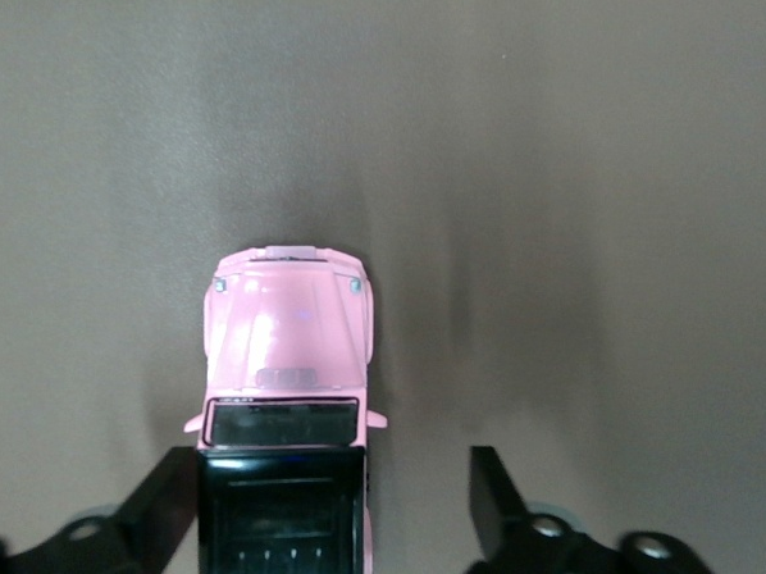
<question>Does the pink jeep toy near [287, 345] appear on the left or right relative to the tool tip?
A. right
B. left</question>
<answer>B</answer>
